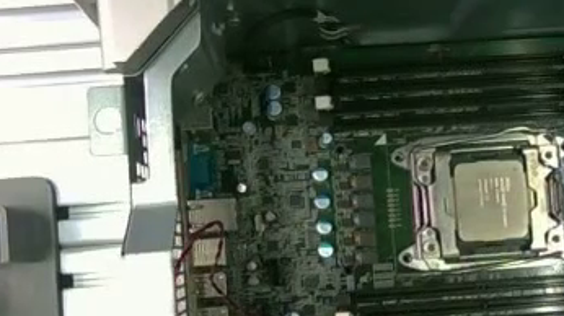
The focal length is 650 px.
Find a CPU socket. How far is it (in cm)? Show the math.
Position in the image: (488, 189)
Edges: (412, 205), (560, 195)
Size in the image = sqrt((560 - 412)^2 + (205 - 195)^2) = 148 px
Real size ≈ 8.2 cm
Depth = focal length * real size / size in the image = 650 * 8.2 / 148 = 36.0 cm
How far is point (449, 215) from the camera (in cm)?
35.2
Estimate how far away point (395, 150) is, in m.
0.357
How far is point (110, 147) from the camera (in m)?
0.221
